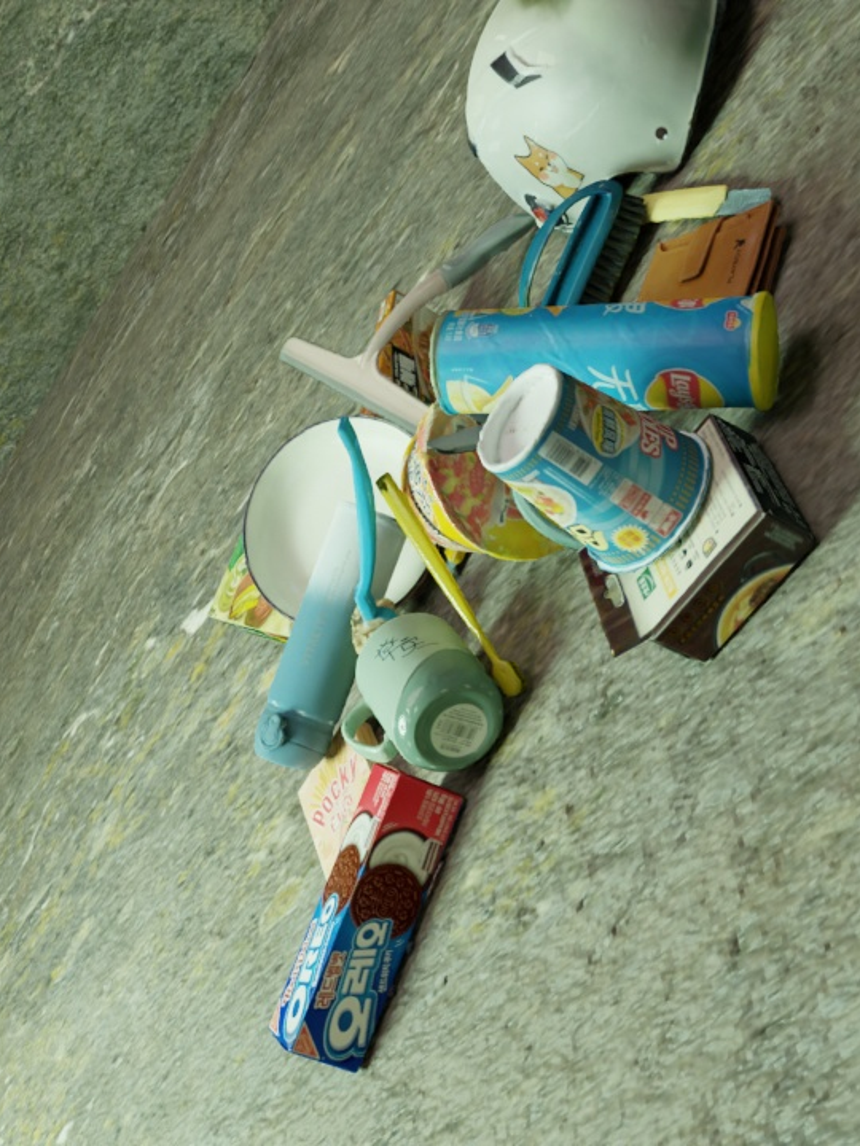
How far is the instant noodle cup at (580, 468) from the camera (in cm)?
86.0
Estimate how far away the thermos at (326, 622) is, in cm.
119.0
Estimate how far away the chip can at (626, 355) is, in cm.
92.0
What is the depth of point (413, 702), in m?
1.005
